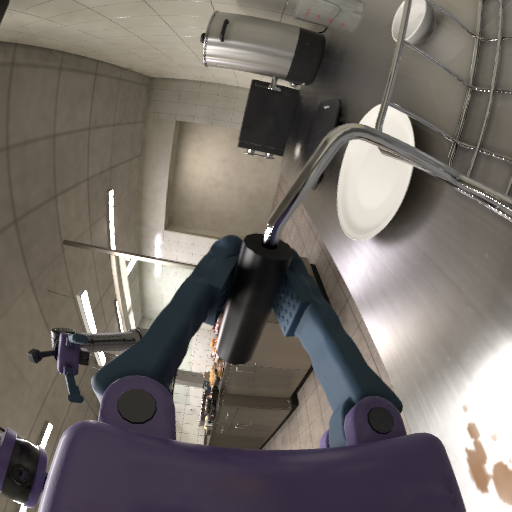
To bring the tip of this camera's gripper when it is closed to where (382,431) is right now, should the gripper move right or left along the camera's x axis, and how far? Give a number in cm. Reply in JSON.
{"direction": "right", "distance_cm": 3.5}

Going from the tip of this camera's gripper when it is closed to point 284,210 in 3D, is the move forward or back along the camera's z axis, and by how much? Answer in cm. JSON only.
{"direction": "back", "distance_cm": 4.0}

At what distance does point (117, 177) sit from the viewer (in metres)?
3.17

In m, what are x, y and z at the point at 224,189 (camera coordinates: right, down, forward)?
(-0.836, -1.765, 6.601)

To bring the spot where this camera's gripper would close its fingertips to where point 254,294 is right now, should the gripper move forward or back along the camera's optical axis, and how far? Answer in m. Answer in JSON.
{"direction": "back", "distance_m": 0.030}

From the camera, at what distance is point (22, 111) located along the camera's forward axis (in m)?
1.09

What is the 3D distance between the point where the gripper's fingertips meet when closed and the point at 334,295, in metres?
2.33

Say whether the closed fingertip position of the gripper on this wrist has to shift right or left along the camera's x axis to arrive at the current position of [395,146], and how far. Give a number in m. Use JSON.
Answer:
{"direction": "right", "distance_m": 0.055}

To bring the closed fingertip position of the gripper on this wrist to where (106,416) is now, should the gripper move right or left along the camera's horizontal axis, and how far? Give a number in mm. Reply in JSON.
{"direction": "left", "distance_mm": 32}

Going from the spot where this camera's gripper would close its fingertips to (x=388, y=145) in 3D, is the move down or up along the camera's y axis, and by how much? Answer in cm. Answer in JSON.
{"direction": "up", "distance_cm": 4.7}

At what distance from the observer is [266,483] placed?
0.099 ft

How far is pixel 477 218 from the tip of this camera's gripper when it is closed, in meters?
0.18

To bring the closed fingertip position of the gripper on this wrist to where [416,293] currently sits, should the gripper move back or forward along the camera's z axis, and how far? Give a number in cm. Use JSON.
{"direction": "forward", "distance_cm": 8.1}

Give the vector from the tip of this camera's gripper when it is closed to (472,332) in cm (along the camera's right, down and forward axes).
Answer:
(16.6, 5.4, 0.4)

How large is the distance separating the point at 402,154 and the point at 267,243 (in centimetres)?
6.7

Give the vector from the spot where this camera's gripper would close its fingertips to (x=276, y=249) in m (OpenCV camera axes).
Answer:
(0.009, -0.007, -0.030)

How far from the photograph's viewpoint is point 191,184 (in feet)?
21.30

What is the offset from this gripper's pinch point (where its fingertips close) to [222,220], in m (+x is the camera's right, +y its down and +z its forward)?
(-0.934, -0.995, 6.917)
